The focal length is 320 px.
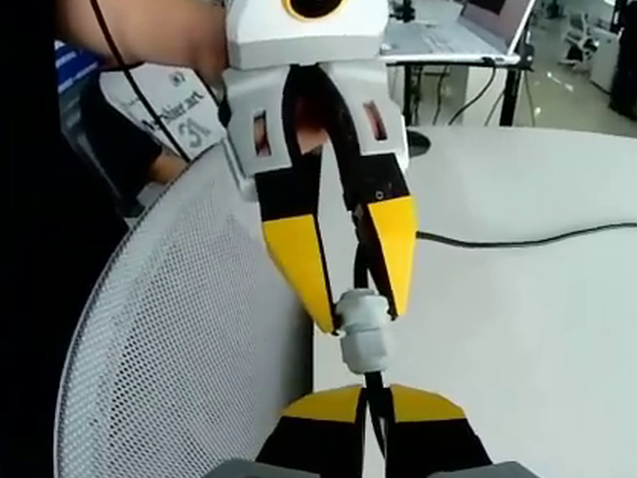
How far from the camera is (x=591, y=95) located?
2402mm

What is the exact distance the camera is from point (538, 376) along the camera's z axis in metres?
0.231

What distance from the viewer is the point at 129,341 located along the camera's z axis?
19.0 centimetres

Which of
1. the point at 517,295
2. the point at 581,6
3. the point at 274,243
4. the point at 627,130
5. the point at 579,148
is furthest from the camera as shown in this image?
the point at 581,6

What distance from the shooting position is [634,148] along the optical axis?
44.9 cm

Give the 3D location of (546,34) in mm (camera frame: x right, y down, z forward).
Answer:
(3385, -3205, 3306)

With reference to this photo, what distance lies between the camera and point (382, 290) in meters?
0.131

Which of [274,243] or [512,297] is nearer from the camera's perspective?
[274,243]

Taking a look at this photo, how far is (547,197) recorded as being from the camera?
386 mm

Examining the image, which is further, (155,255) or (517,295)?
(517,295)

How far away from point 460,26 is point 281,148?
73.9 centimetres

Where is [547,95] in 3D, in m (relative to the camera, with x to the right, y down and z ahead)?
(2.223, -1.441, 2.376)

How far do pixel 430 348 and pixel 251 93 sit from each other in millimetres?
258

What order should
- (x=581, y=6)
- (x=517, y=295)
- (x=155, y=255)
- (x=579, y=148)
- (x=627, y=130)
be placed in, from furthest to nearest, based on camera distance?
(x=581, y=6) > (x=627, y=130) > (x=579, y=148) > (x=517, y=295) > (x=155, y=255)

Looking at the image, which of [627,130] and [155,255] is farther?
[627,130]

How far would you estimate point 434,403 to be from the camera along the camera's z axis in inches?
3.44

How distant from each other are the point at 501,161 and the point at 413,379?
0.388 meters

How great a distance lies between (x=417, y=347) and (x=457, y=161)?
32.1cm

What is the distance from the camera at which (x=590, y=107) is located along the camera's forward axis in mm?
2193

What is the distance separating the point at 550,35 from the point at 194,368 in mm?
5599

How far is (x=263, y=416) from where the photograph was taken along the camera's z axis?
255 millimetres

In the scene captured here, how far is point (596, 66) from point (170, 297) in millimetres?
4579

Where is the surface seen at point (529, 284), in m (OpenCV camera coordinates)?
(0.231, 0.053, 0.300)
